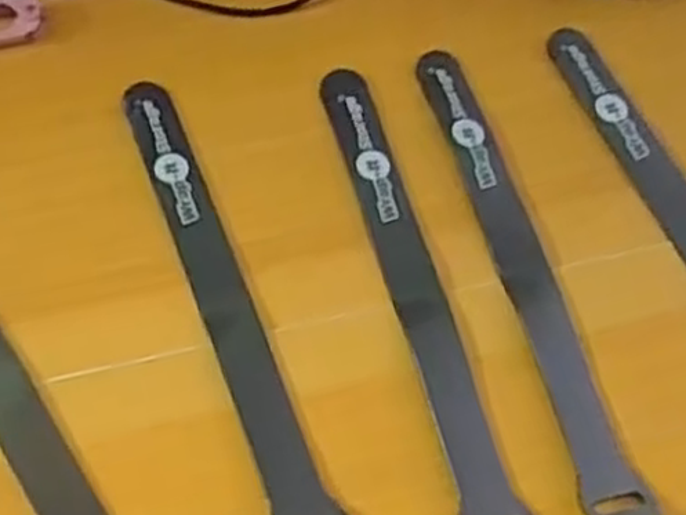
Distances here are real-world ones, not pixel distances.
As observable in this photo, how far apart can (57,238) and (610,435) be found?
21.2 cm

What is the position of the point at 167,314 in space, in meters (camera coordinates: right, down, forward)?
(-0.064, 0.021, 0.337)

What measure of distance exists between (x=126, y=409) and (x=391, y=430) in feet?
0.302

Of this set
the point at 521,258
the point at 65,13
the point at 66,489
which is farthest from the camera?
the point at 65,13

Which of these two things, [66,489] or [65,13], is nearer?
[66,489]

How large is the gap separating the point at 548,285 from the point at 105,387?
0.537 feet

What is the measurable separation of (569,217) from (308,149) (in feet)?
0.337

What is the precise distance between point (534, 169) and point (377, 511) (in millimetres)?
144

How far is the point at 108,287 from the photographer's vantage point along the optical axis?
13.41 inches

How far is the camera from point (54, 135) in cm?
36.3

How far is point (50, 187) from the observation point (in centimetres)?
35.5

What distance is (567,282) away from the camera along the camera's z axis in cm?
34.6

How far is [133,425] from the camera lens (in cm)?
32.0

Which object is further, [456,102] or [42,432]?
[456,102]

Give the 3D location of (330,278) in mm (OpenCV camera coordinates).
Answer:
(-5, 8, 343)

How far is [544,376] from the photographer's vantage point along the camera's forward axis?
32.9 cm

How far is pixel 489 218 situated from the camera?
0.353 meters

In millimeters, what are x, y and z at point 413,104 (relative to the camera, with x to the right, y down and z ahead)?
(28, -61, 372)

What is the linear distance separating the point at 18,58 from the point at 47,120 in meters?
0.031

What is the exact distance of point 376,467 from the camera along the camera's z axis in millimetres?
315

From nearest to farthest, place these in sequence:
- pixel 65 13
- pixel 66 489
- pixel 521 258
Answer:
pixel 66 489, pixel 521 258, pixel 65 13

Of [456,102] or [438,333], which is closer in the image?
[438,333]

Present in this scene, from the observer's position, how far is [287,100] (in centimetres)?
37.3
